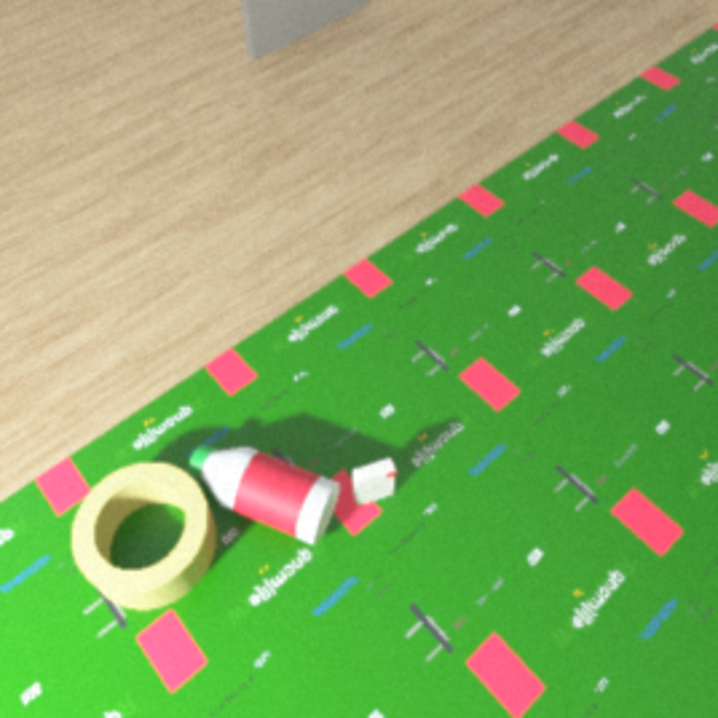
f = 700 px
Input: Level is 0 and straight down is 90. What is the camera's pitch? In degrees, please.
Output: 57°
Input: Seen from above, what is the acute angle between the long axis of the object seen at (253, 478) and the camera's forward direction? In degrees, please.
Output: 68°
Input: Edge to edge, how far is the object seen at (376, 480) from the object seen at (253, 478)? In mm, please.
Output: 13 mm
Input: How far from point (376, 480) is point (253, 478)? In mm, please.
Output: 105 mm
